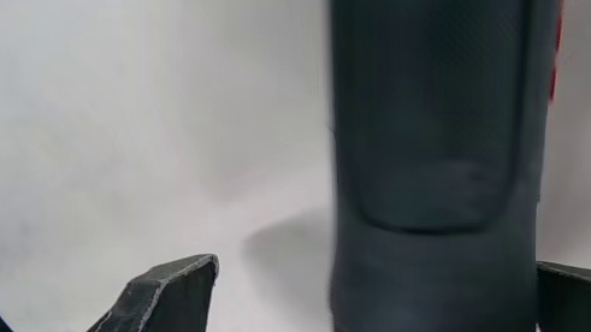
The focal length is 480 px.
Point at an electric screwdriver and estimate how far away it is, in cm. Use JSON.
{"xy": [443, 19], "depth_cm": 6.1}
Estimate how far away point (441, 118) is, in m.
0.07
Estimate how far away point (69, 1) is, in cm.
10.1
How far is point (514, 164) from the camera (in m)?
0.07
